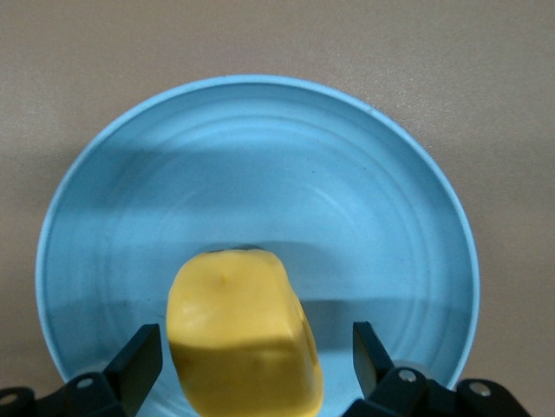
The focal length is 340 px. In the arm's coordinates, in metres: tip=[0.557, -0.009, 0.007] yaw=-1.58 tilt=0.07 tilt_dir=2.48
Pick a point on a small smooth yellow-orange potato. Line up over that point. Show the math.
Small smooth yellow-orange potato: at (244, 334)
Spot straight below the gripper: (257, 332)
Offset right in the picture ≈ -0.001 m
Offset up in the picture ≈ 0.020 m
Picture right, in the arm's axes = (cos(yaw), sin(yaw)) = (cos(-1.58), sin(-1.58)) = (-0.009, -1.000)
Picture up, in the arm's axes = (-sin(yaw), cos(yaw)) = (1.000, -0.009)
Move = offset right × picture right + offset up × picture up = -0.001 × (-0.009, -1.000) + 0.020 × (1.000, -0.009) = (0.020, 0.001) m
Goal = tip + move = (0.557, -0.009) + (0.020, 0.001) = (0.577, -0.008) m
Distance to move = √(0.020² + 0.001²) = 0.02002 m
Lined up already (within 0.02 m)? 0.02002 ≥ 0.02, so no
